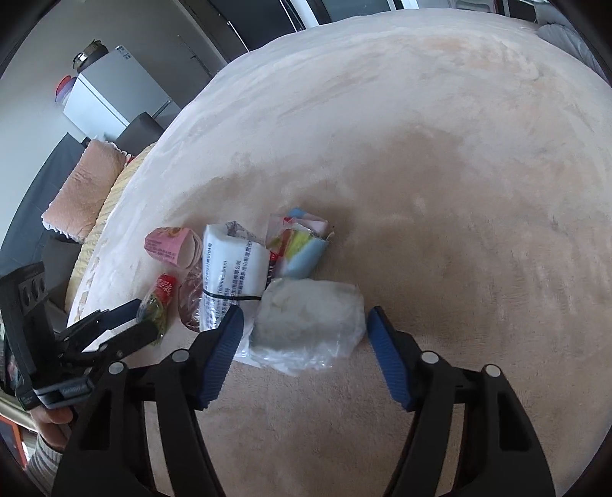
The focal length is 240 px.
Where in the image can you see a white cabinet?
(111, 99)

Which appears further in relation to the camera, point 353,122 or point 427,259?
point 353,122

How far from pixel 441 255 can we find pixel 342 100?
0.694 feet

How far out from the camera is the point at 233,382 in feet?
0.43

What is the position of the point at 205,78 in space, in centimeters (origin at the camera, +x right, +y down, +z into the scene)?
(-120.8, -217.0, 210.9)

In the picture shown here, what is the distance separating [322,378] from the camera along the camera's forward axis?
114 millimetres

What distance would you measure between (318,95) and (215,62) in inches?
133.41

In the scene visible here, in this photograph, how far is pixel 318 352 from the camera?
98mm

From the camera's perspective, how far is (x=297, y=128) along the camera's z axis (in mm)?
231

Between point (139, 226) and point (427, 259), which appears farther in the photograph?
point (139, 226)

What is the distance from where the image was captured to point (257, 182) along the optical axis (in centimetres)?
21.3

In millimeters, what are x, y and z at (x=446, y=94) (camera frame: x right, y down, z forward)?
(150, -166, 168)

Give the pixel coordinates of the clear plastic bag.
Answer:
(308,325)

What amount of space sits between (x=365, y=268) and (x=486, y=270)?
7.3 cm

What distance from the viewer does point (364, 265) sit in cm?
13.5

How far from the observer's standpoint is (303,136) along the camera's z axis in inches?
8.60

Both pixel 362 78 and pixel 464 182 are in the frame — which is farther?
pixel 362 78

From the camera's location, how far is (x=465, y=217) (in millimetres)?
118

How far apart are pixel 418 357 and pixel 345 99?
0.869 feet
